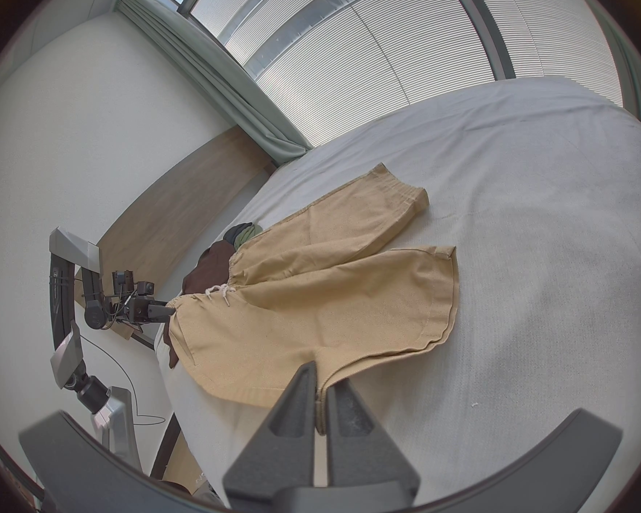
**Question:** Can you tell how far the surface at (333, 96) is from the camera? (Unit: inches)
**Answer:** 37.6 inches

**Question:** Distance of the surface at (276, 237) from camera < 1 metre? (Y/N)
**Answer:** Y

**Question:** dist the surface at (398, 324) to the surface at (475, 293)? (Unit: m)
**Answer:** 0.080 metres

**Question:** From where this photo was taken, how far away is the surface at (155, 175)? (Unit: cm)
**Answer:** 79.2 centimetres

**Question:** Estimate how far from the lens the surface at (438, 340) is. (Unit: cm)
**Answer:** 13.5 centimetres

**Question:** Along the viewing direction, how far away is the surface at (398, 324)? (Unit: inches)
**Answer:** 6.8 inches

